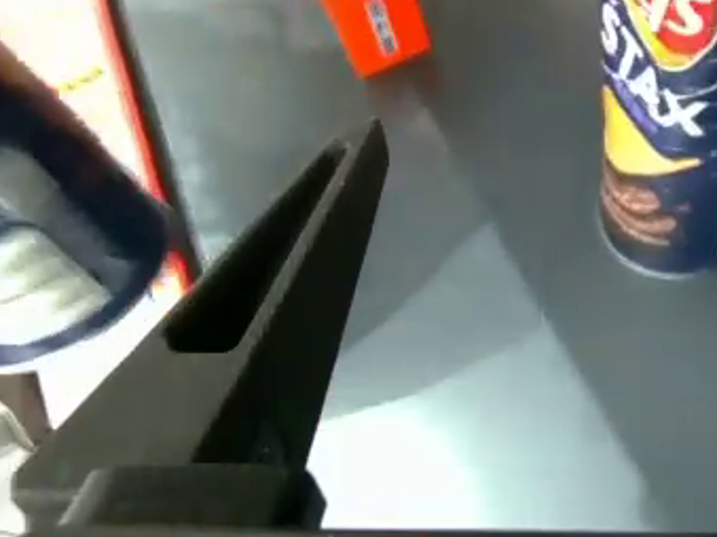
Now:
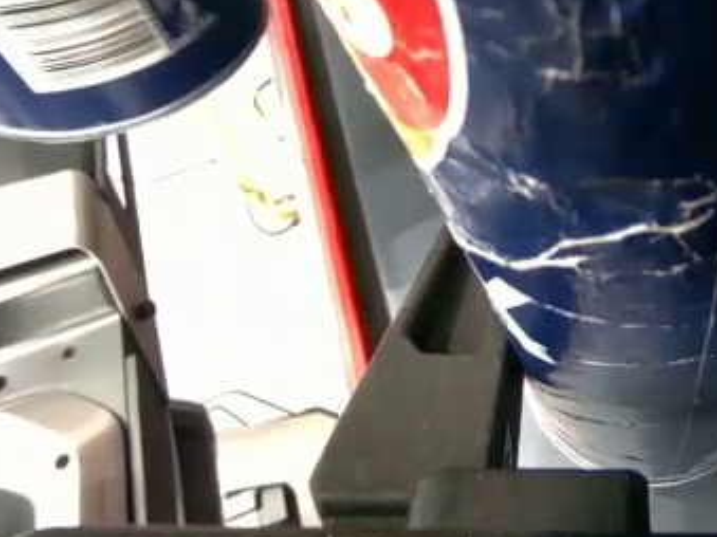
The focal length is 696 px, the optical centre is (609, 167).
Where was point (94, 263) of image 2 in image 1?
[2, 409]
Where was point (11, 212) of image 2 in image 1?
out of view
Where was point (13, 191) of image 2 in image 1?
out of view
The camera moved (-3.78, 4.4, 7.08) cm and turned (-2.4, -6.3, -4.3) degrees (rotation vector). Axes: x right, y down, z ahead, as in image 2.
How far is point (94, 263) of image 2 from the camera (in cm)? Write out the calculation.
Match in image 1: (2, 409)
Lens distortion: too large to triangulate
Estimated depth ≈ 35.2 cm
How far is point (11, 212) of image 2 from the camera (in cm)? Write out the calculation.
Match in image 1: out of view, so can't triangulate
Estimated depth ≈ 34.5 cm
